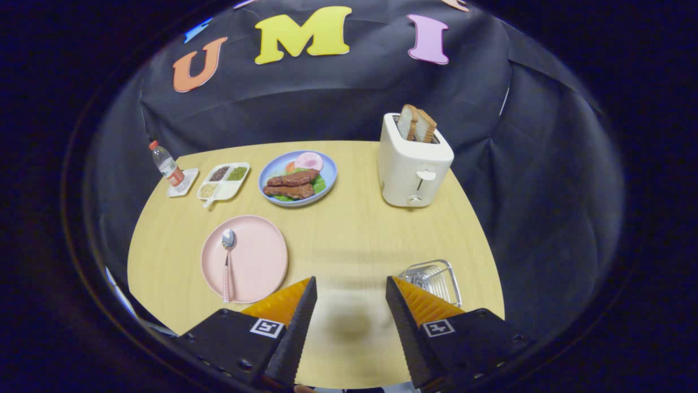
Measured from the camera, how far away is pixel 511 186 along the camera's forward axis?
569 millimetres

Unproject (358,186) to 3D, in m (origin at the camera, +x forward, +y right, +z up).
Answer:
(0.470, 0.025, 0.031)

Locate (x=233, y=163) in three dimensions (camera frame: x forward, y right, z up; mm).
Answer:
(510, -390, 130)

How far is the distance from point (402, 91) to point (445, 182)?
45.4 cm

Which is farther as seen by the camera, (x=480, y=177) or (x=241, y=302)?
(x=480, y=177)

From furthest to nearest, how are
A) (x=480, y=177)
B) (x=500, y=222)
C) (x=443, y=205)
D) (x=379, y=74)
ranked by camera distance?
(x=480, y=177) → (x=500, y=222) → (x=379, y=74) → (x=443, y=205)

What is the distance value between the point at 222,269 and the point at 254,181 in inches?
11.56

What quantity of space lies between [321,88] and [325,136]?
0.25 metres

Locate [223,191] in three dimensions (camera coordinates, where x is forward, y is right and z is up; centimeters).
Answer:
(42.8, -35.8, 2.2)

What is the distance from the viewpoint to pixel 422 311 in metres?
0.08

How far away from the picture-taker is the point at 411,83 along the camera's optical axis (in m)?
0.56

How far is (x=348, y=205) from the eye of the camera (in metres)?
0.42

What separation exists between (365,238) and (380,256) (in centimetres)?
5.4

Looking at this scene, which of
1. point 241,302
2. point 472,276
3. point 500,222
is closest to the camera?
point 241,302

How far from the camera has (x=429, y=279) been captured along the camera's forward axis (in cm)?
28.5

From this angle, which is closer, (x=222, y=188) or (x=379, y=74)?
(x=222, y=188)

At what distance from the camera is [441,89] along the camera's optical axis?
0.56 meters

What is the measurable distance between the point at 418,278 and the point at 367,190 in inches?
10.65

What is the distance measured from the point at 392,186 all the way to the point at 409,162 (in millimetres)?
81

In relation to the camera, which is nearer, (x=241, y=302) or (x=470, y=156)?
(x=241, y=302)

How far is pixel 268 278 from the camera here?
0.905ft

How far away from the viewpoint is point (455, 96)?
1.880 feet

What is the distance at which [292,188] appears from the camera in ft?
1.36
